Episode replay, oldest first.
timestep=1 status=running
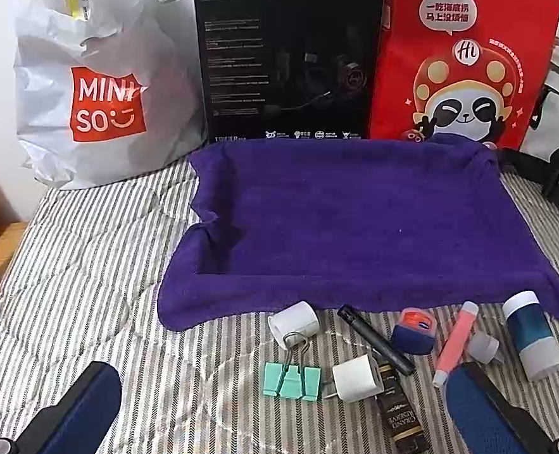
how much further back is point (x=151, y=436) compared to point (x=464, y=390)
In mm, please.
152 mm

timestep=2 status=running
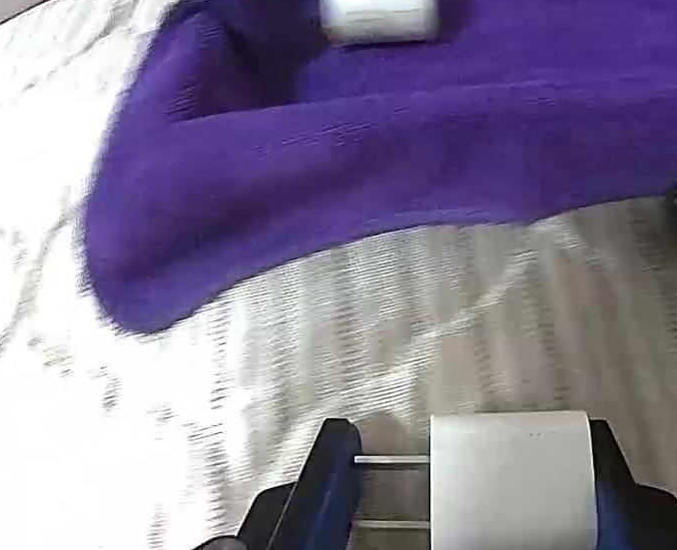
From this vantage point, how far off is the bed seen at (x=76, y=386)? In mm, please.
152 mm

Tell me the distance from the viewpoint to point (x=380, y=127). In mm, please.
132 mm

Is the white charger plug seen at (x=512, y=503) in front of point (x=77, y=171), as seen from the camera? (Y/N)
Y

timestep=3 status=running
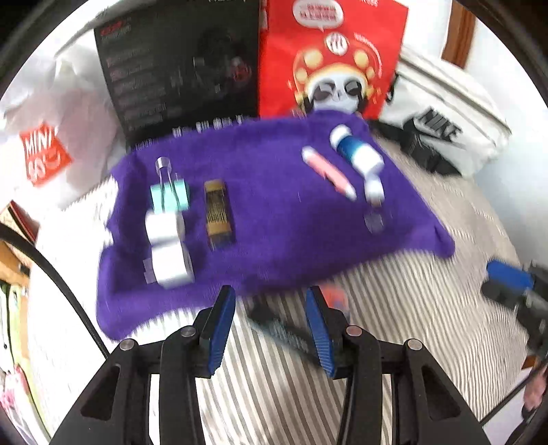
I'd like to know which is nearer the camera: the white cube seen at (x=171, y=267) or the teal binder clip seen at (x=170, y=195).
the white cube

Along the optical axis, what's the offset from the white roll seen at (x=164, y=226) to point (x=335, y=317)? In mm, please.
-87 mm

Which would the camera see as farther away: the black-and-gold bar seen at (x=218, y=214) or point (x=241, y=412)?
the black-and-gold bar seen at (x=218, y=214)

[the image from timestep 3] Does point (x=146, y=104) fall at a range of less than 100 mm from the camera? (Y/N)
N

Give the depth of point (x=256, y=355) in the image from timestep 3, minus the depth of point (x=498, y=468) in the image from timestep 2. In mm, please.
55 mm

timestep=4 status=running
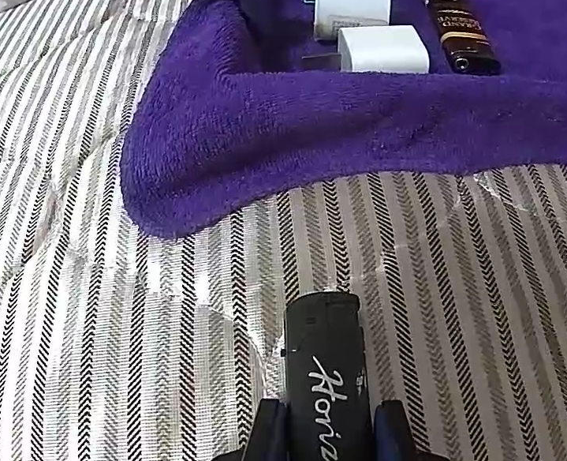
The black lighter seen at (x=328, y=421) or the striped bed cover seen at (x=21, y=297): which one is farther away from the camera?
the striped bed cover

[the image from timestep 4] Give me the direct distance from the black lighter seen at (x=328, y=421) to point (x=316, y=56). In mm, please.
148 mm

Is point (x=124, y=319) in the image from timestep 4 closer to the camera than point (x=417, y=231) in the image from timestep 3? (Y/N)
Y

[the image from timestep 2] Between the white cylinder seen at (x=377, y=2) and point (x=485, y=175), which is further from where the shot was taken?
the white cylinder seen at (x=377, y=2)

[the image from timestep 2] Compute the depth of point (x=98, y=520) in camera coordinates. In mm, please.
131 mm

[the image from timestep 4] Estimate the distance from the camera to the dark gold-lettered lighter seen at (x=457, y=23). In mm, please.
199 mm

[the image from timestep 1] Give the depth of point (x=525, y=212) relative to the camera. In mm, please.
417 mm

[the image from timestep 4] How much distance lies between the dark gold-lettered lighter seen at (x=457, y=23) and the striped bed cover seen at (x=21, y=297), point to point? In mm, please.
211 mm

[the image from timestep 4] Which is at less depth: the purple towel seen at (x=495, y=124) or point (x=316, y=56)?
the purple towel seen at (x=495, y=124)

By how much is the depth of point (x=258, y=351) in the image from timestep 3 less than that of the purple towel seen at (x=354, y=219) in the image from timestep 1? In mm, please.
247 mm

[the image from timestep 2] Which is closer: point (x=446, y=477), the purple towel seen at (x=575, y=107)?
point (x=446, y=477)

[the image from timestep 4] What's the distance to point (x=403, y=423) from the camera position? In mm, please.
101 mm

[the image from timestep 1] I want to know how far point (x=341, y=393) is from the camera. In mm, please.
252 mm

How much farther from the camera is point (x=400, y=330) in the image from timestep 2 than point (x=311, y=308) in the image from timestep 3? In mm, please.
40 mm

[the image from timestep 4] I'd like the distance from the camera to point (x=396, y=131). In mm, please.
151 mm

